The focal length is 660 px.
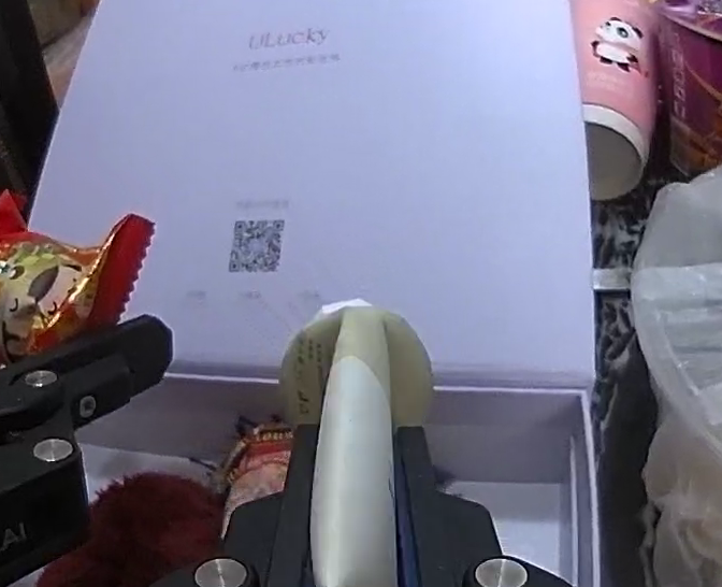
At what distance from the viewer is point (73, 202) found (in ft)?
0.83

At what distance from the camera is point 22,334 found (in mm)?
144

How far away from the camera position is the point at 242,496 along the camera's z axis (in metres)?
0.17

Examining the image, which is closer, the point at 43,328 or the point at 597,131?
the point at 43,328

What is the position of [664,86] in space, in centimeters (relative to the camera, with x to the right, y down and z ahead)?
(16.4, -11.0, 31.8)

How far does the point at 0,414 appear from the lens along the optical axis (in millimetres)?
109

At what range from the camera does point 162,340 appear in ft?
0.54

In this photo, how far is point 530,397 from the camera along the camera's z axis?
0.19m

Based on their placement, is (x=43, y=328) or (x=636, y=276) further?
(x=636, y=276)

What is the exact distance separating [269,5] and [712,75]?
20.8 centimetres

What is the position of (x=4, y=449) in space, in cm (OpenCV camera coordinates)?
(-6.0, 2.7, 9.8)

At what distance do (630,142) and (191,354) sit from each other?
229mm

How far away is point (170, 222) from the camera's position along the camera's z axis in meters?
0.24

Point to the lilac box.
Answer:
(573, 483)

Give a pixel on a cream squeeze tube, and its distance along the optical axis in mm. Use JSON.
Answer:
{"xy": [358, 503], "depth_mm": 89}

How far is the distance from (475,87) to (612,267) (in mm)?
127

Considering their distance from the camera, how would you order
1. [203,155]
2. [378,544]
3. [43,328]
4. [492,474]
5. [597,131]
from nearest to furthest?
[378,544] → [43,328] → [492,474] → [203,155] → [597,131]

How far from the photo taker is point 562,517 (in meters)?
0.21

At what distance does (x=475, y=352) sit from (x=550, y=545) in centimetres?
7.4
